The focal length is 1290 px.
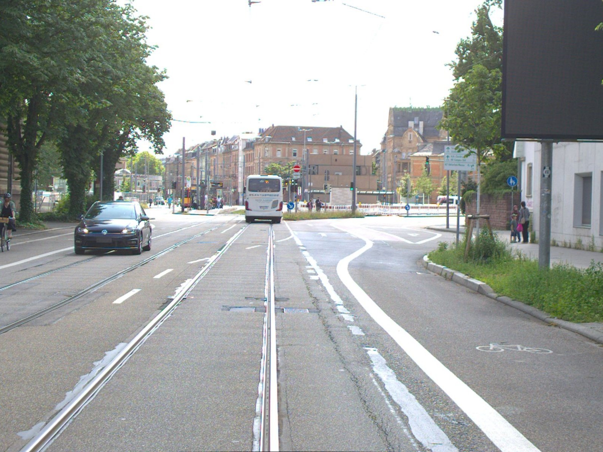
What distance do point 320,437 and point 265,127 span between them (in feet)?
229

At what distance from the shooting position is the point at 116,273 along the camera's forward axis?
2557 cm

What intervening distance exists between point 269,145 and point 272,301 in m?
58.0

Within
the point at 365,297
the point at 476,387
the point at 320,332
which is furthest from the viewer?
the point at 365,297

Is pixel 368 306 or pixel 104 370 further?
pixel 368 306

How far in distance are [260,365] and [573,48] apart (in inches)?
568

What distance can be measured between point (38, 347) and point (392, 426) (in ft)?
17.4

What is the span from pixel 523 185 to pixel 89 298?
59569 millimetres

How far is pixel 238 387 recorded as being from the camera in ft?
35.0

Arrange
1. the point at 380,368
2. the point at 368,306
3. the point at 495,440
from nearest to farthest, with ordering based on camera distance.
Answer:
the point at 495,440 < the point at 380,368 < the point at 368,306

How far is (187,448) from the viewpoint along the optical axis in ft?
26.4

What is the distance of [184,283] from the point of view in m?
23.6

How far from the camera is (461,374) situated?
39.0 ft

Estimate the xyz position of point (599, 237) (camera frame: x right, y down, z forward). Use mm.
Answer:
(10225, 412, 44580)

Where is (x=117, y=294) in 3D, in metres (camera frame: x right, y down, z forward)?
(-2.93, 1.08, 20.45)

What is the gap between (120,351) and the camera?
42.6 ft

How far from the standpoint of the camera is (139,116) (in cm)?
7493

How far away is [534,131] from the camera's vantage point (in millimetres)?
24707

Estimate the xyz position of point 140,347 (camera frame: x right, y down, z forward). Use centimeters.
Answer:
(-168, 126, 1348)

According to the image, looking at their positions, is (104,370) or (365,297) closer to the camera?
(104,370)

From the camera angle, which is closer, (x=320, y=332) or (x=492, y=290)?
(x=320, y=332)

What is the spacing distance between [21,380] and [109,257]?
21033 millimetres

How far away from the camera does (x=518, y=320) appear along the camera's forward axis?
18425mm
